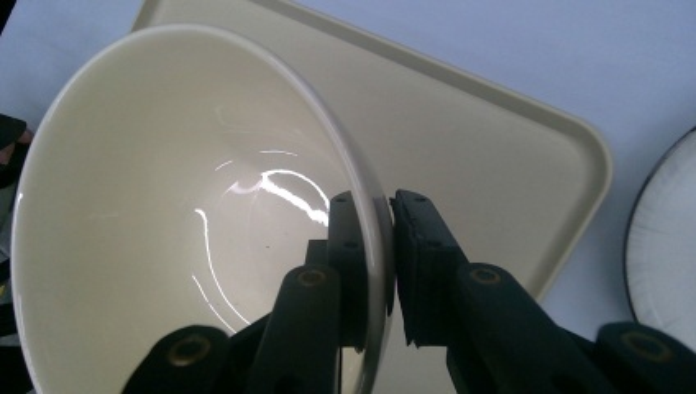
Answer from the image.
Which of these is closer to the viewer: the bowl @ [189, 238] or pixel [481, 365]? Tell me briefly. Looks like pixel [481, 365].
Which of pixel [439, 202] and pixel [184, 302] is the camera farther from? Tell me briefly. Pixel [439, 202] is the farther one.
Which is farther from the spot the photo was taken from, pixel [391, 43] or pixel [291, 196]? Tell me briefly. The more distant is pixel [391, 43].
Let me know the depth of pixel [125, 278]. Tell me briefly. 6.3 in from the camera.
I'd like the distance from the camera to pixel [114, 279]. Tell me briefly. That's 6.2 in.
